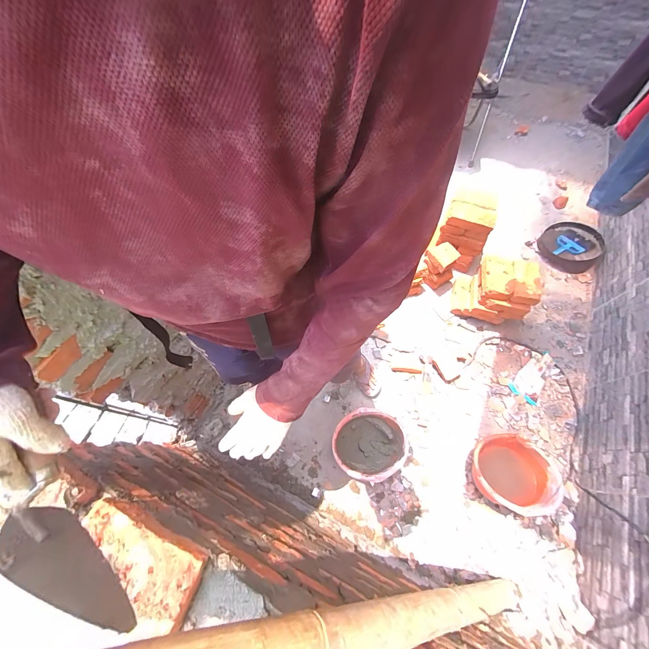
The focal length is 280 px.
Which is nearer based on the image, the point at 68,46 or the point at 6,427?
the point at 68,46

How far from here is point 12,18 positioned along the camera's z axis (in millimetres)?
104

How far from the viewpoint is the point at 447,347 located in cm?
127.0

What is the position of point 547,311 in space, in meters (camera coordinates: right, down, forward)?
(1.088, -0.063, 1.352)

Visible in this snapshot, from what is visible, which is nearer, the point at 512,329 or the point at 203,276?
the point at 203,276

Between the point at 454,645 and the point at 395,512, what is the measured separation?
43.9 centimetres

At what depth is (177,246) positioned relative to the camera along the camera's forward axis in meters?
0.212

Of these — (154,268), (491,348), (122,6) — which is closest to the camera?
(122,6)

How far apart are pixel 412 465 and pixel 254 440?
2.680 ft

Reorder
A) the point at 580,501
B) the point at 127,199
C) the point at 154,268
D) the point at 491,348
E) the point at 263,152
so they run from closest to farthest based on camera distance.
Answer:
the point at 263,152 < the point at 127,199 < the point at 154,268 < the point at 580,501 < the point at 491,348

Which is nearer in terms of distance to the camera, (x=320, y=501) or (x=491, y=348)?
(x=320, y=501)

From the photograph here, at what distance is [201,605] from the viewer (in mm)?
401

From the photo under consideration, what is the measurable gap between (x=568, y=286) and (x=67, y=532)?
1.977 meters

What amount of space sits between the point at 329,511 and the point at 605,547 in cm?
82.6

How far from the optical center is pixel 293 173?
0.165 meters

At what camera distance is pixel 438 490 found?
101.2cm

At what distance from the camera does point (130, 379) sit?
2.298 feet

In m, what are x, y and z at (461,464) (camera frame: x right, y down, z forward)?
(0.512, 0.524, 1.038)

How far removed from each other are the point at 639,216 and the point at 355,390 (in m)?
1.519

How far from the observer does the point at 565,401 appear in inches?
44.84

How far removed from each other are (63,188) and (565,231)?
199.5 centimetres

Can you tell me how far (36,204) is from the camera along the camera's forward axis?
0.564 feet

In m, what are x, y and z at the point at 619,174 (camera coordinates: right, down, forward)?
(0.696, -0.353, 0.653)
